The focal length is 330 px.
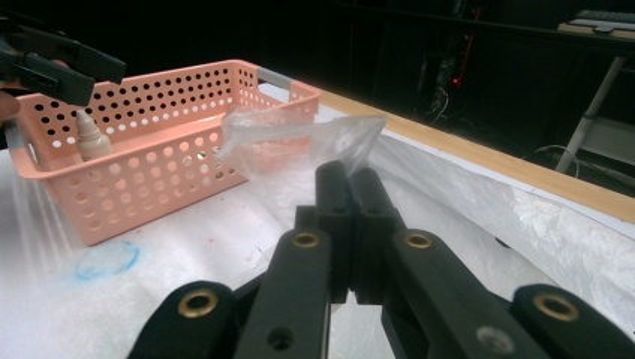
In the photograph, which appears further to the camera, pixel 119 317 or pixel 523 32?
pixel 523 32

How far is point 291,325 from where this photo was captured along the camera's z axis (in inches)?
1.95

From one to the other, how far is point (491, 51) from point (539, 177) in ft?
5.024

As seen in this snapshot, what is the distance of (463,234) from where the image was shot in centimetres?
29.9

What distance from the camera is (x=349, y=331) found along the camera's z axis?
0.221m

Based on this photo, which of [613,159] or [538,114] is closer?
[613,159]

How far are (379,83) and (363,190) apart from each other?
1.454 m

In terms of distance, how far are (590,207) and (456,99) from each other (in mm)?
1659

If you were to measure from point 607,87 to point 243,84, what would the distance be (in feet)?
4.648

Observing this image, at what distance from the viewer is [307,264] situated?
0.064 meters

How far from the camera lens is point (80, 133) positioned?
1.116 feet

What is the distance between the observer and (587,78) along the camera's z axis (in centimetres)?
127.8

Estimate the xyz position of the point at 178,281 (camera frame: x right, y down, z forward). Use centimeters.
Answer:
(-11.0, 8.2, 25.8)

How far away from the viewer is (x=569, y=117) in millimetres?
1362

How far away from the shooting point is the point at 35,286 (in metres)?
0.253

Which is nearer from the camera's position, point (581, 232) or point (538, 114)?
point (581, 232)

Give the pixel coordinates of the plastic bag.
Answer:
(300,138)

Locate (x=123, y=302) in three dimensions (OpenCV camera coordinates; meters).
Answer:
(-0.144, 0.092, 0.241)
